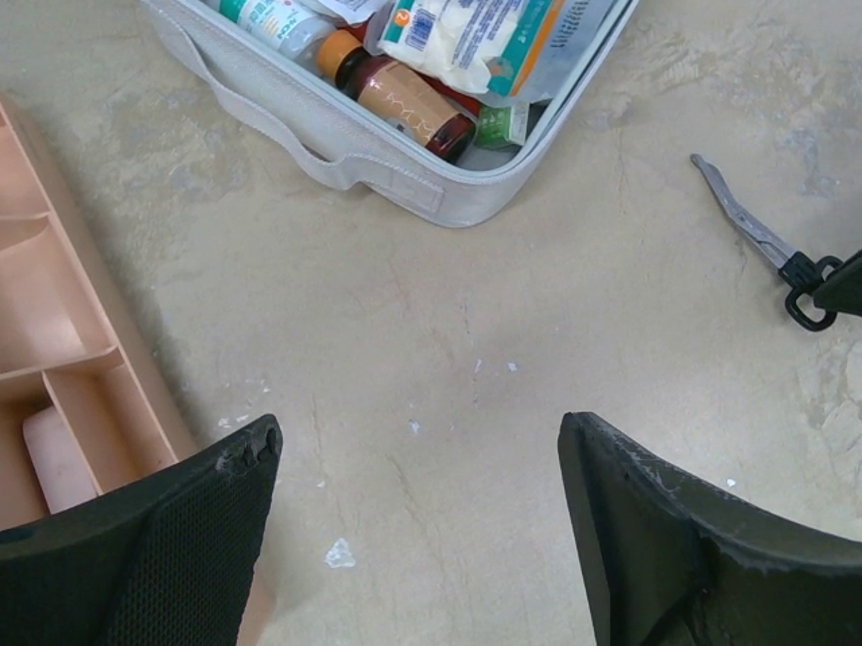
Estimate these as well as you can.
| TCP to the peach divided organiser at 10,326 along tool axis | 12.2cm |
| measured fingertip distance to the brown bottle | 24.7cm |
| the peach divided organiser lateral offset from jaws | Left 22.9cm |
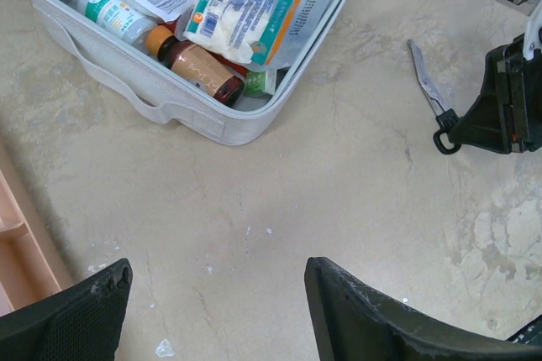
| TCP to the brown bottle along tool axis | 24.3cm |
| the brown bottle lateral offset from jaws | Left 4.8cm |
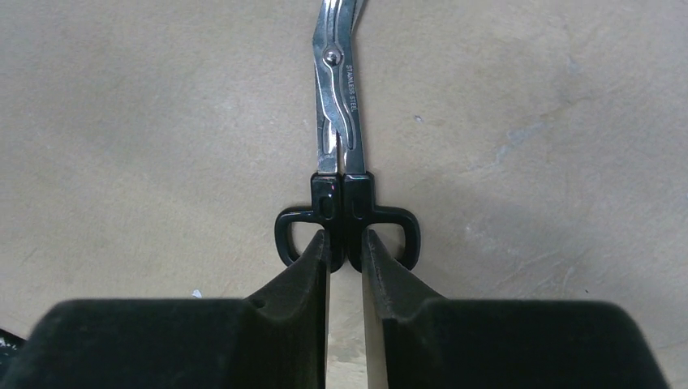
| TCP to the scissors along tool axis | 0.5cm |
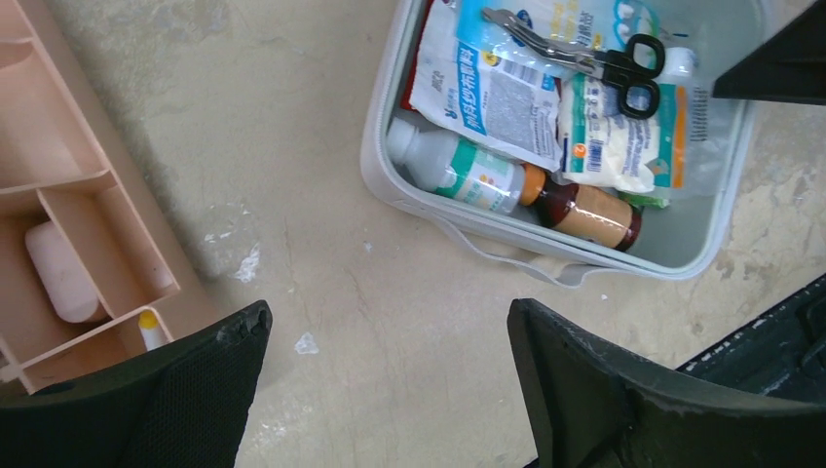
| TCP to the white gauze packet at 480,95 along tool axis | 18.1cm |
